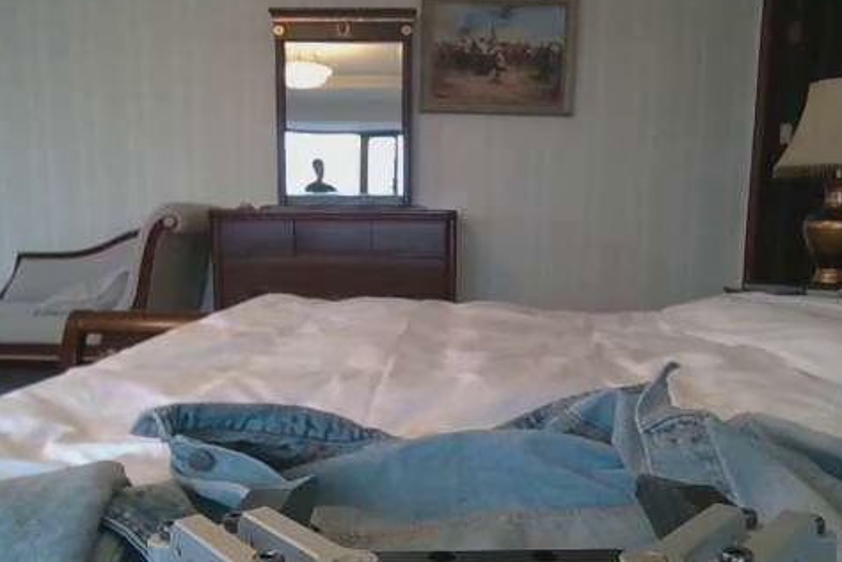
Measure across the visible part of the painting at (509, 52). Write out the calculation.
Physical span ≈ 78.1 cm
Endpoints: (423, 51), (574, 54)
Apparent span = √((574 - 423)² + (54 - 51)²) = 151 px
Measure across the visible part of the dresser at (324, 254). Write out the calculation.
Physical span ≈ 114.8 cm
Endpoints: (213, 259), (456, 249)
Apparent span = √((456 - 213)² + (259 - 249)²) = 243 px
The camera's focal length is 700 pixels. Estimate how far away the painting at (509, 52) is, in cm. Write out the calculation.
Distance from the camera = focal length × physical span / apparent span = 700 × 78.1 / 151 = 362.1 cm
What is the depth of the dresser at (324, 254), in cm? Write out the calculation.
Distance from the camera = focal length × physical span / apparent span = 700 × 114.8 / 243 = 330.7 cm
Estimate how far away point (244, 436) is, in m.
0.53
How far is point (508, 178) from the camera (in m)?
3.72
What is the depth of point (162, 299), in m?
3.20
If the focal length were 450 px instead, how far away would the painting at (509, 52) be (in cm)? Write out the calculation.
Distance from the camera = focal length × physical span / apparent span = 450 × 78.1 / 151 = 232.7 cm
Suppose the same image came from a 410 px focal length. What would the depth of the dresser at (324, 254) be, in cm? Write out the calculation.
Distance from the camera = focal length × physical span / apparent span = 410 × 114.8 / 243 = 193.7 cm
